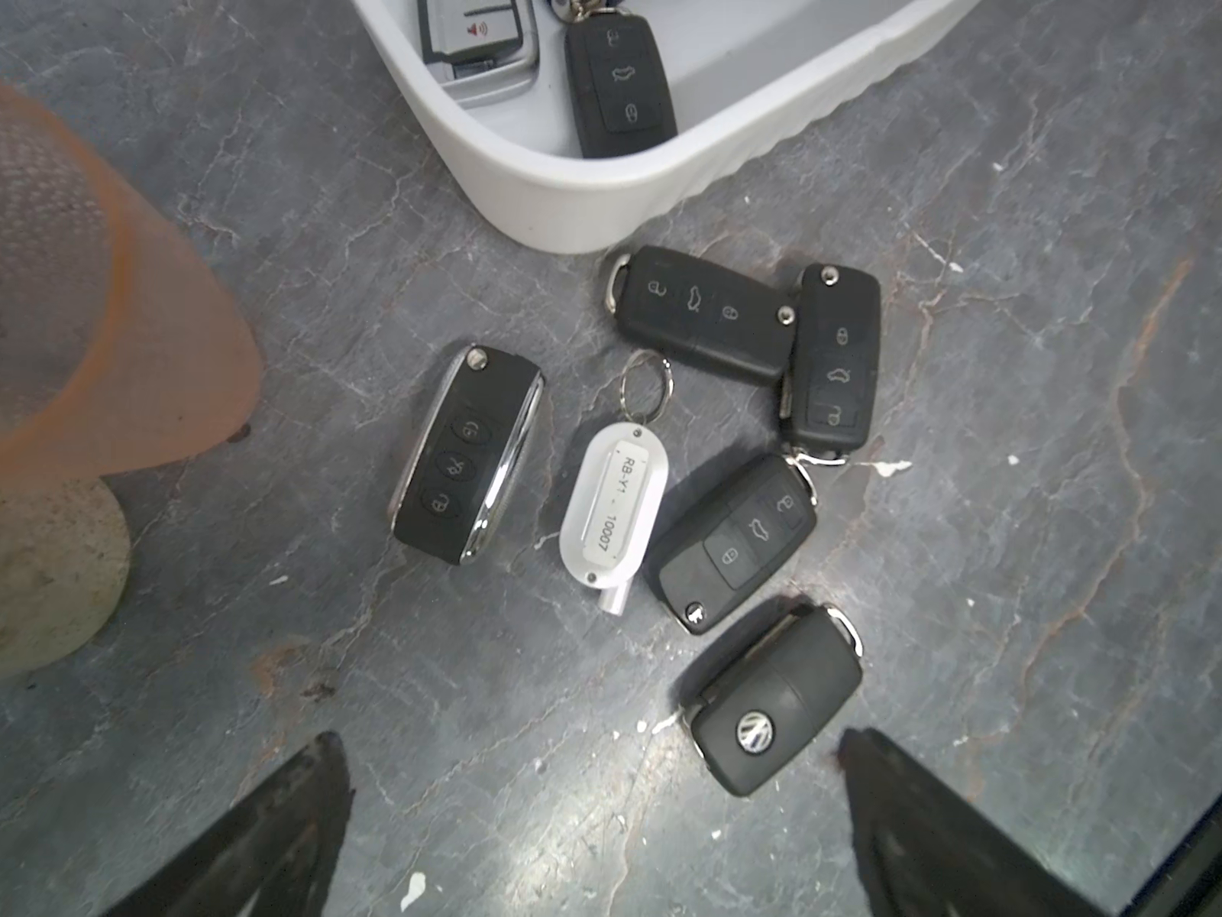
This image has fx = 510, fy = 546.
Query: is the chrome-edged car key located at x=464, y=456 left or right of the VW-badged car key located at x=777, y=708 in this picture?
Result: left
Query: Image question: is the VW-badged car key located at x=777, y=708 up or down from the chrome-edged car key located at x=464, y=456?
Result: down
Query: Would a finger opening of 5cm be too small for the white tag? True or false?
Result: false
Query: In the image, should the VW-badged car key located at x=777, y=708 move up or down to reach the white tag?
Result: up
